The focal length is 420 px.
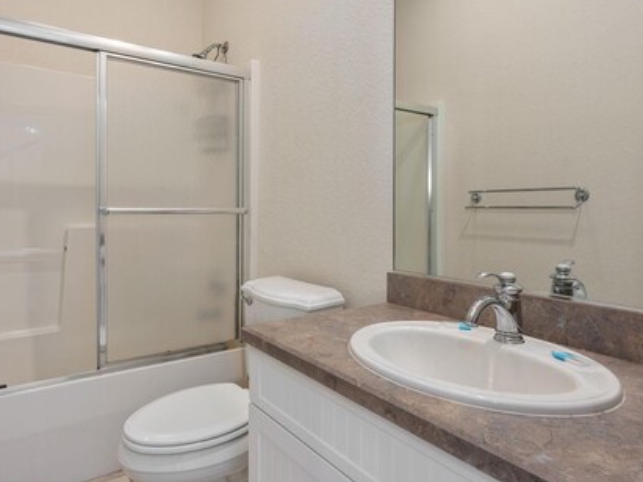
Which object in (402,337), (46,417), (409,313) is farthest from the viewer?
(46,417)

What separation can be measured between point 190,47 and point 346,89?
1.56 meters

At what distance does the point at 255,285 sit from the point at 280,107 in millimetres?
812

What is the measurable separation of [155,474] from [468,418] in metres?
1.01

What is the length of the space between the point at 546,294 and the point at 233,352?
1.51 metres

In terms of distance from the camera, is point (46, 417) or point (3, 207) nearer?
point (46, 417)

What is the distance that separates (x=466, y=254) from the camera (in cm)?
120

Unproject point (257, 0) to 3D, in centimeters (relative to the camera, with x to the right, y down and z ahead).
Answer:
(-32, -119, 196)

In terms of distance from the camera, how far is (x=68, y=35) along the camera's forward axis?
148 cm

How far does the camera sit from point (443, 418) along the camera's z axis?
64cm

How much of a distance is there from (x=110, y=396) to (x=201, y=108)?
1.35 meters

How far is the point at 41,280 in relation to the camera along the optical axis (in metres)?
1.99

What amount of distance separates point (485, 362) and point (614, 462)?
43 cm

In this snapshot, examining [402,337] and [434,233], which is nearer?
[402,337]

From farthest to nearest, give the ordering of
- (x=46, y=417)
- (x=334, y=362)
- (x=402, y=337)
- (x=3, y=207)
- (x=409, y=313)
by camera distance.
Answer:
(x=3, y=207) > (x=46, y=417) > (x=409, y=313) > (x=402, y=337) > (x=334, y=362)

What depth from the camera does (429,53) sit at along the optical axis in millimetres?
1252

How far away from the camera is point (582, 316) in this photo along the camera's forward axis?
3.14 feet

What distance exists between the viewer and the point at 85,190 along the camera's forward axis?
6.84ft

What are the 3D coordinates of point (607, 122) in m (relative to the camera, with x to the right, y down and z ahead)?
(0.60, -0.25, 0.93)

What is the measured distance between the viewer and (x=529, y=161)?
1071mm

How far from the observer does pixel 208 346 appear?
6.69ft

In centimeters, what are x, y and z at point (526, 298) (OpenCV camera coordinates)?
(47, 13, 104)

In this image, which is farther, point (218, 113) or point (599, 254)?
point (218, 113)
